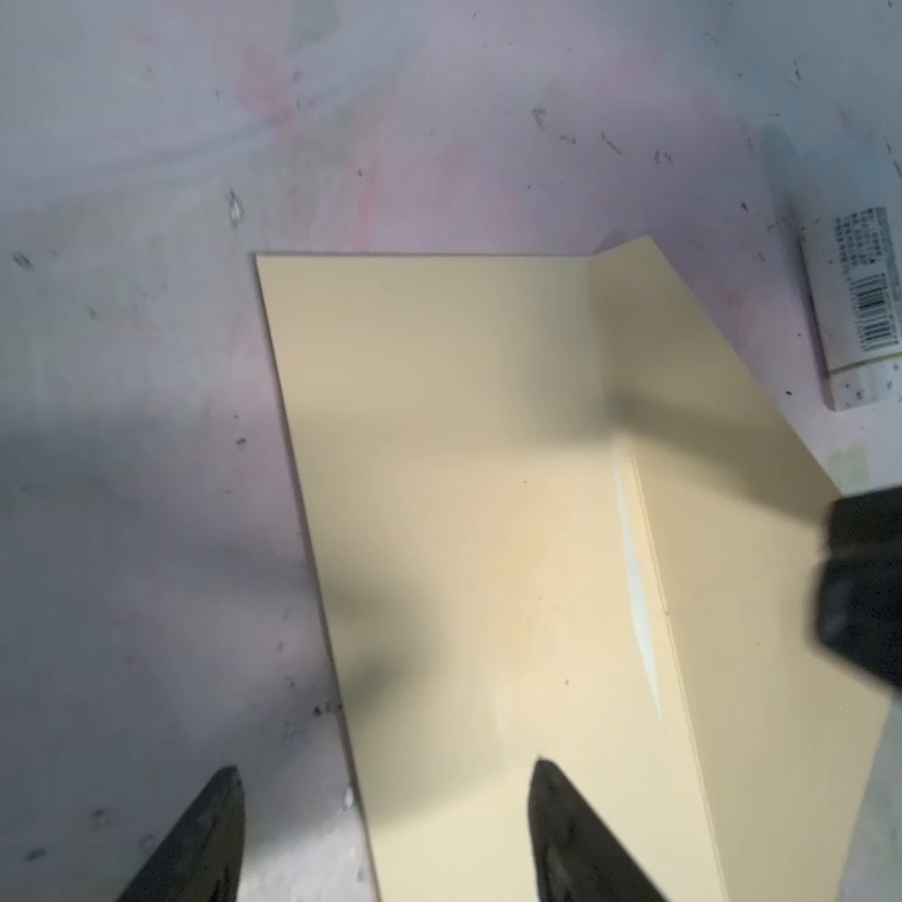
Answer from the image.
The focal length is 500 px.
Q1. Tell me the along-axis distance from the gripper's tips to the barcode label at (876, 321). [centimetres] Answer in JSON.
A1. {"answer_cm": 13.5}

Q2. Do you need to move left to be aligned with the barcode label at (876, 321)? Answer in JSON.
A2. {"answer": false}

